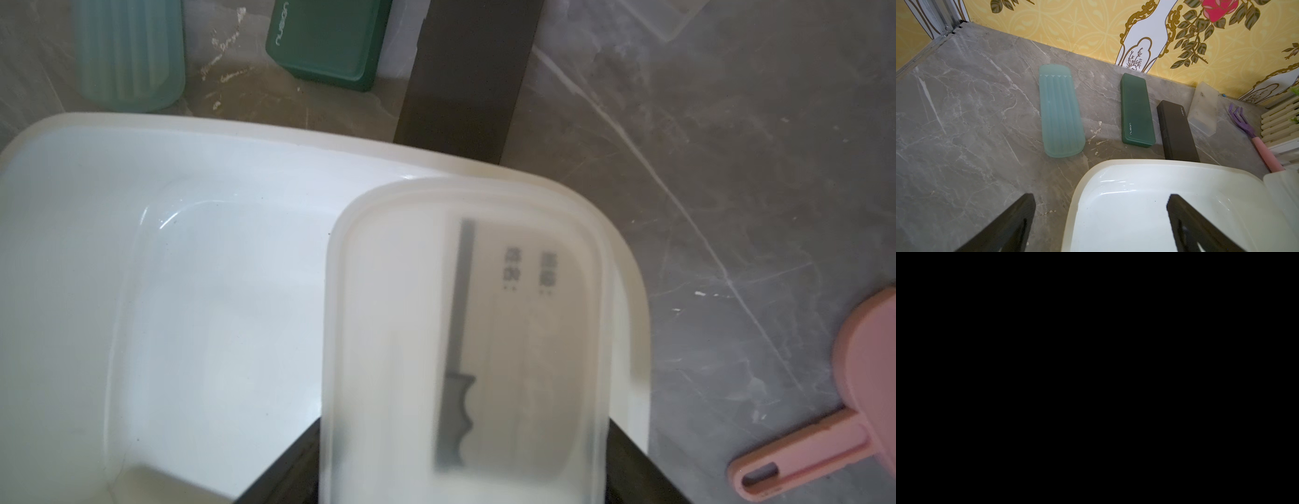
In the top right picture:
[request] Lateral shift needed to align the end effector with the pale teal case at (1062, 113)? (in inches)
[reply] Looks like 3.1 inches to the left.
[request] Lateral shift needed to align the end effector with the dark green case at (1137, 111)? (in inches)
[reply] Looks like 3.6 inches to the right.
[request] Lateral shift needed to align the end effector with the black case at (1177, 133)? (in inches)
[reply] Looks like 7.3 inches to the right.
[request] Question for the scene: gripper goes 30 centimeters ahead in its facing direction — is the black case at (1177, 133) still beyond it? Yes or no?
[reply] no
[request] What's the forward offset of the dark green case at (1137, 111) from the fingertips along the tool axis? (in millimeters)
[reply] Looks like 246 millimeters.
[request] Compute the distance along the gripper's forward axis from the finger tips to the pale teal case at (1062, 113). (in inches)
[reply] 8.3 inches more.
